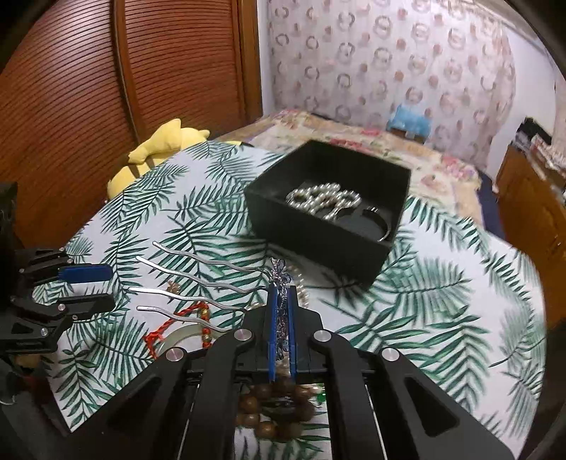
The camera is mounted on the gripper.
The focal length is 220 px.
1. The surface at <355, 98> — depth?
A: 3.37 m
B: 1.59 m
B
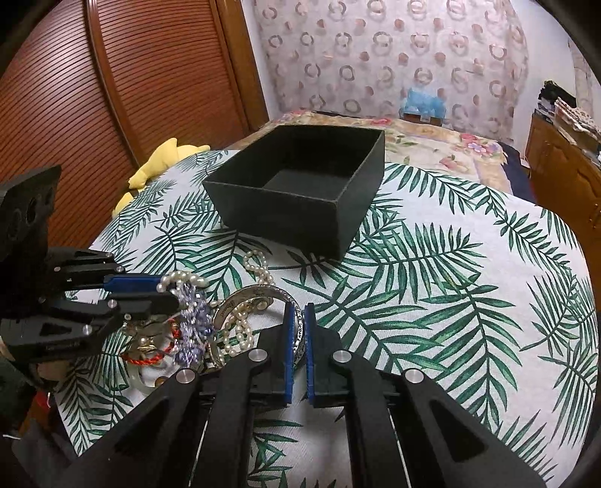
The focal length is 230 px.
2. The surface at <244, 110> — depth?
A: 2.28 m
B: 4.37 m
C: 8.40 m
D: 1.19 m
D
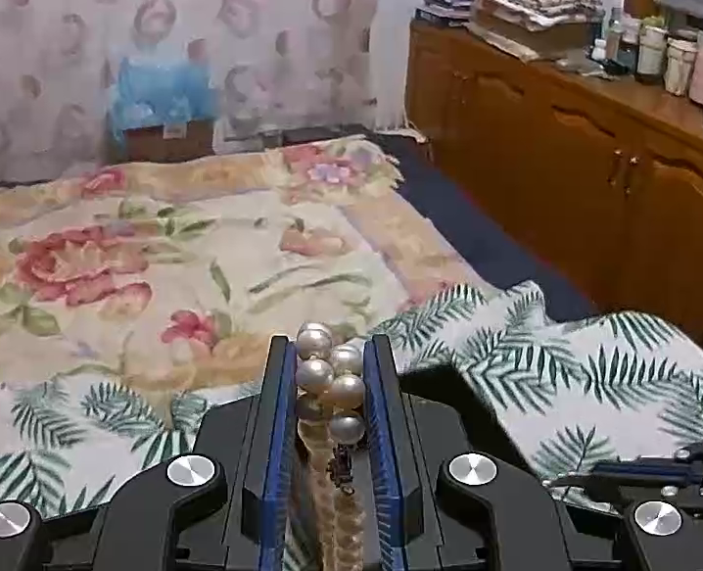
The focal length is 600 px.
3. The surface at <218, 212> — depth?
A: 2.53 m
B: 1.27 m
B
